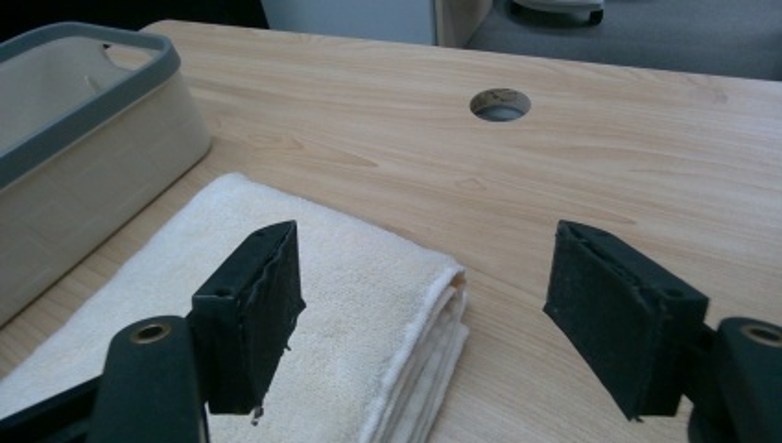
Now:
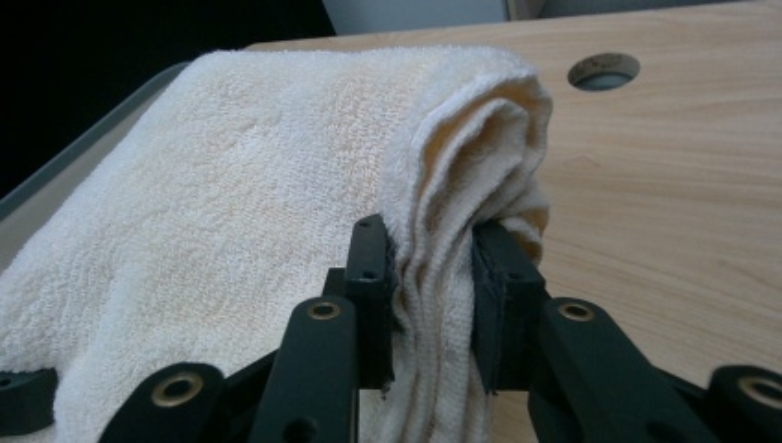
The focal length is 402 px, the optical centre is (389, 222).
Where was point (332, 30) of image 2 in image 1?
[265, 23]
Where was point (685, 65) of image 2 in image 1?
[565, 110]
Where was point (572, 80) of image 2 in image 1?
[474, 108]
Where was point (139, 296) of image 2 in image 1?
out of view
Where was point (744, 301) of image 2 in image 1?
hidden
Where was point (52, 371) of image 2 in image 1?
out of view
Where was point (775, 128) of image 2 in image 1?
[623, 174]
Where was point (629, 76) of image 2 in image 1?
[521, 112]
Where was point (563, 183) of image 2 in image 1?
[453, 201]
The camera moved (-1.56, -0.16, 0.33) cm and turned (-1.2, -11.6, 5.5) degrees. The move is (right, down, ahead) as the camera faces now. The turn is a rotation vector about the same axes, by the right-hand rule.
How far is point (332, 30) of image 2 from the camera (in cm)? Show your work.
Same point in image 1: (265, 23)
Lens distortion: small
Without the rotation = (265, 23) rotated by (1.2, 11.6, -5.5) degrees = (331, 30)
Disparity in x = 331 - 332 = -1 px, too small to triangulate
Depth by eye ≈ 152.7 cm
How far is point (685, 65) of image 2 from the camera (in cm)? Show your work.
Same point in image 1: (565, 110)
Lens distortion: small
Without the rotation = (565, 110) rotated by (1.2, 11.6, -5.5) degrees = (660, 64)
Disparity in x = 660 - 685 = -25 px
Pixels from centre = 660 - 389 = 271 px
Depth = (focal length × move right - pixels from centre × move ahead) / disparity = (402 × (-1.56) - 271 × 0.33) / (-25) = (-627.12 - 89.43) / (-25) = -716.55 / (-25) = 28.7 cm
